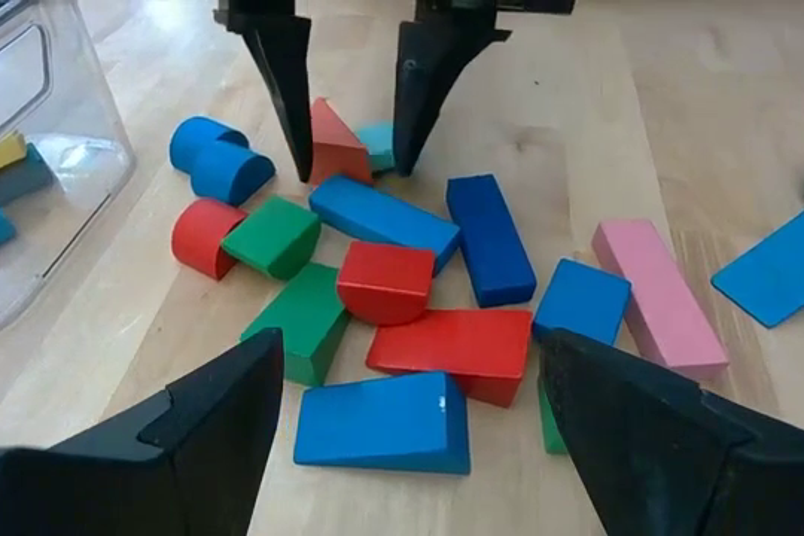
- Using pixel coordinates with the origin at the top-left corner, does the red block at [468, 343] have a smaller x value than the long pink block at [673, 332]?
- Yes
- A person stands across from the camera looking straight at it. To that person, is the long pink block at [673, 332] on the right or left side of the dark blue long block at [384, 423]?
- Left
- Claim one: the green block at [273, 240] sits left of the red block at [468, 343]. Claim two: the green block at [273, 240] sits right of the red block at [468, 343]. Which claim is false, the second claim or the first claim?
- The second claim
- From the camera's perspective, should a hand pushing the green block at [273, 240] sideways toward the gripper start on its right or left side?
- Left
